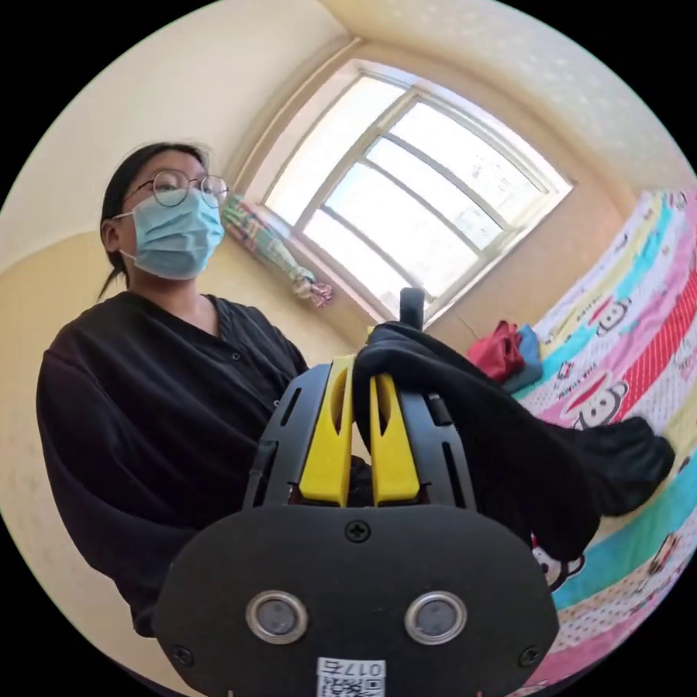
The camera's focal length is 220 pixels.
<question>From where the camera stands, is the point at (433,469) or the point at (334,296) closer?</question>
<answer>point at (433,469)</answer>
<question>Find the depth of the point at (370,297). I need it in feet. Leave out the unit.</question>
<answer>6.2</answer>
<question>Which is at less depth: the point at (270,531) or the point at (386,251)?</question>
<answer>point at (270,531)</answer>
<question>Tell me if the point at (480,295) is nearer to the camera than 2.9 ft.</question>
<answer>no</answer>
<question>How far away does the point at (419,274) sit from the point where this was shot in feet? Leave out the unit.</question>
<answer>5.7</answer>
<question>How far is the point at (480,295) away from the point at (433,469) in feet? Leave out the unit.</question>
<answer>5.5</answer>
